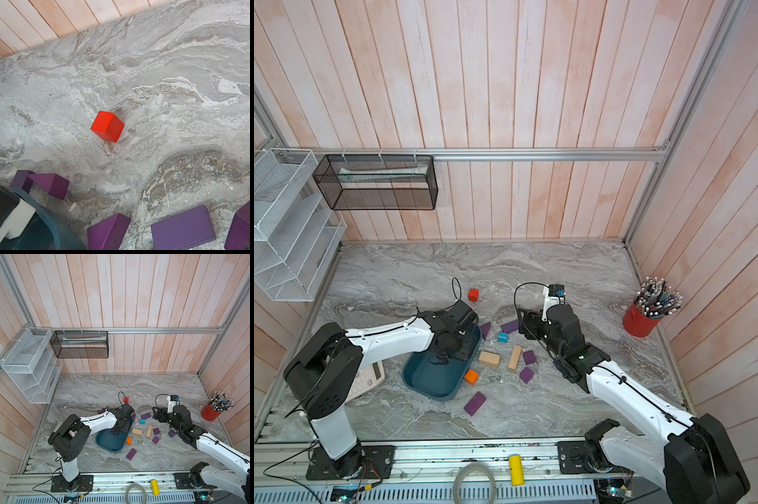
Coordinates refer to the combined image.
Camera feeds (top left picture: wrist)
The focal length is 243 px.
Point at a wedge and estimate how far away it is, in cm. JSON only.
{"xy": [107, 239], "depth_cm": 25.4}
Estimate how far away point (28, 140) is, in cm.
45.3
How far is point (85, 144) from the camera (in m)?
0.382
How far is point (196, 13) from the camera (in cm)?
42.1
